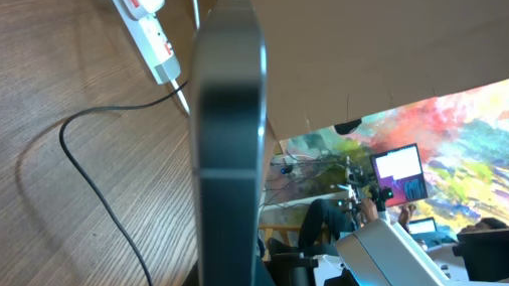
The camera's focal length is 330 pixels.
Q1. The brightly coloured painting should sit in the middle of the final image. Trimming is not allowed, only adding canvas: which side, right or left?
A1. Right

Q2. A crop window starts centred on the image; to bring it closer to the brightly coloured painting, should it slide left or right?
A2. Right

